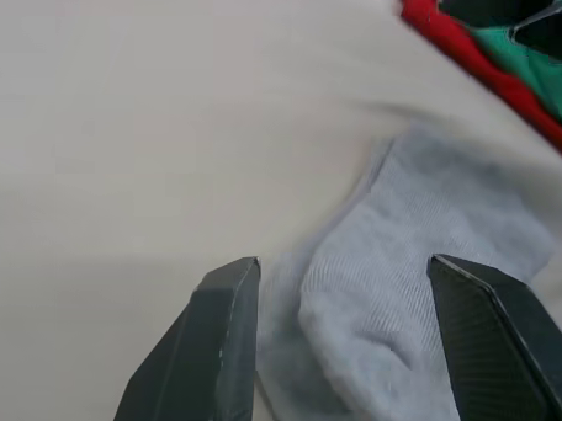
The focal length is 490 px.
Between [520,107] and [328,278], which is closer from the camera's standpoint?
[328,278]

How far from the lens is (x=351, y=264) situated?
0.169m

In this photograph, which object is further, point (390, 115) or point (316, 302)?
point (390, 115)

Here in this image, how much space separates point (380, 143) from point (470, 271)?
6.43 inches

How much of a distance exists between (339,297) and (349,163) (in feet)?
0.261

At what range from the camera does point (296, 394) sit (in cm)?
13.1

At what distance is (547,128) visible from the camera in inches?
14.02

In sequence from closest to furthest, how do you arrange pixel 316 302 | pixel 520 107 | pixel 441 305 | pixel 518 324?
pixel 518 324
pixel 441 305
pixel 316 302
pixel 520 107

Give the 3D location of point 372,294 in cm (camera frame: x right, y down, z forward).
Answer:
(3.1, 2.9, 16.3)

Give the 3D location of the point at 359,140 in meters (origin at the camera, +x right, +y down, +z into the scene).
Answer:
(0.037, -0.033, 0.231)

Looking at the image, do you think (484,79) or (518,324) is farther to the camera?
(484,79)

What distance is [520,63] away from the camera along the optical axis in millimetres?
388

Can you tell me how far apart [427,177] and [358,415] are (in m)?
0.136

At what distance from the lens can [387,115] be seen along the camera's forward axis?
260 millimetres

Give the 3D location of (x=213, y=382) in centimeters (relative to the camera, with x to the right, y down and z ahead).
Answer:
(-0.9, 2.2, 6.0)

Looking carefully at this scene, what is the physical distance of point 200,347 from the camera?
66 millimetres

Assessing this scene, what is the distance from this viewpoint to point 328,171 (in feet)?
0.670

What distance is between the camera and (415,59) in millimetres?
335

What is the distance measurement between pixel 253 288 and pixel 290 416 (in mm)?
53

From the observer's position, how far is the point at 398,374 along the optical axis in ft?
0.472

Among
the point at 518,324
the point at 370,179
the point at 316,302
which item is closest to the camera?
the point at 518,324

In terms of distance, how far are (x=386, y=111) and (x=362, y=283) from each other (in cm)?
12.8
